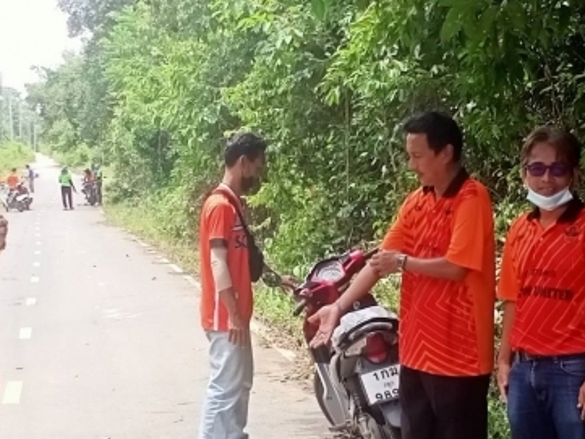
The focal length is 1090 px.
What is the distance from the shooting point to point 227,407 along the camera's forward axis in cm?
599

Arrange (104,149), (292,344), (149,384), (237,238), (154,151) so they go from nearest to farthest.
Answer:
(237,238)
(149,384)
(292,344)
(154,151)
(104,149)

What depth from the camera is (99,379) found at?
9.31m

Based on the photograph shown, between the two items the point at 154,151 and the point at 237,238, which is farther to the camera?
the point at 154,151

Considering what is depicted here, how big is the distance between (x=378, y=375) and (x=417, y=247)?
1048 millimetres

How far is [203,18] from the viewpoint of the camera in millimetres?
17410

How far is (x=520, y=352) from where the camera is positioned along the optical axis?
4.26 m

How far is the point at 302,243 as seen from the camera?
40.9ft

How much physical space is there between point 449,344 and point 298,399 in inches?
164

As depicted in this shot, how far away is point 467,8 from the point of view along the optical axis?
468cm

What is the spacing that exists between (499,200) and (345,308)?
2957 millimetres

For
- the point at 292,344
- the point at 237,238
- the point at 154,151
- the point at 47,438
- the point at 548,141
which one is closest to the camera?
the point at 548,141

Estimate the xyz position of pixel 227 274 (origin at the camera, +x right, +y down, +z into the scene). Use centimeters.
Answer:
(-34, 29, 582)

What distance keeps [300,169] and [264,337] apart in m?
2.10

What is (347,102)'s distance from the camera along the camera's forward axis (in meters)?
11.3

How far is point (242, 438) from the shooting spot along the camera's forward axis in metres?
6.40

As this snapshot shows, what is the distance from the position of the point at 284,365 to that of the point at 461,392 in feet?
18.8

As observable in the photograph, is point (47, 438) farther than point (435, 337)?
Yes

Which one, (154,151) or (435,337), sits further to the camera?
(154,151)

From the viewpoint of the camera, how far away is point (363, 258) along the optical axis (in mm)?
5874

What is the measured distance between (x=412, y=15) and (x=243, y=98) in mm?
7988

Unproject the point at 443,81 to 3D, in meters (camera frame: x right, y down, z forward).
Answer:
(1.05, -0.96, 7.65)

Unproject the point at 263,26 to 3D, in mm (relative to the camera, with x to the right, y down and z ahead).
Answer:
(-323, -2133, 12118)
